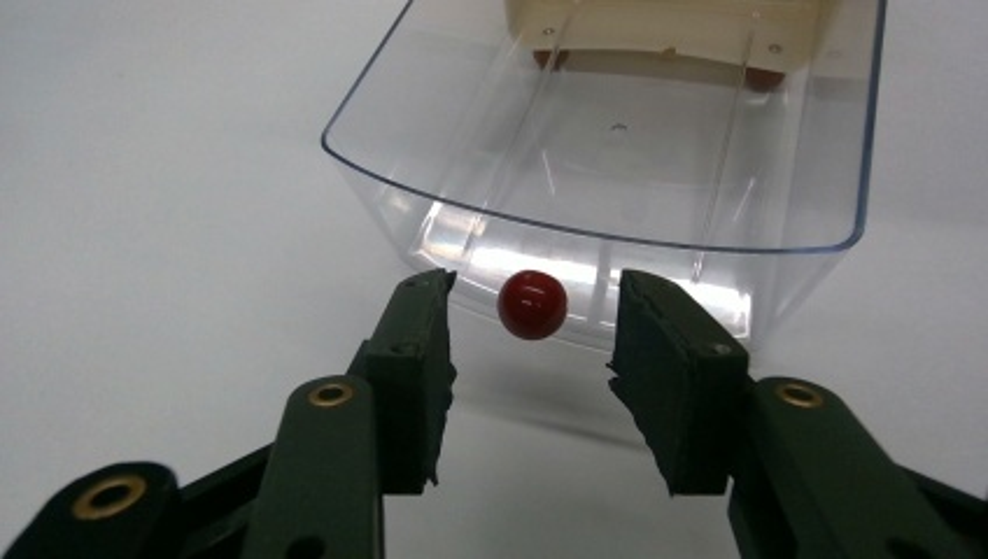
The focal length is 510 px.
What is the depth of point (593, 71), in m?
0.236
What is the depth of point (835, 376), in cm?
13.9
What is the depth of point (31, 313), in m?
0.196
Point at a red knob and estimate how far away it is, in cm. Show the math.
Pixel: (532, 306)
Edges: (497, 303), (567, 303)
Span in pixels = 567 - 497 = 70 px
True span ≈ 1.7 cm
Depth = focal length * true span / span in pixels = 510 * 1.7 / 70 = 12.4 cm
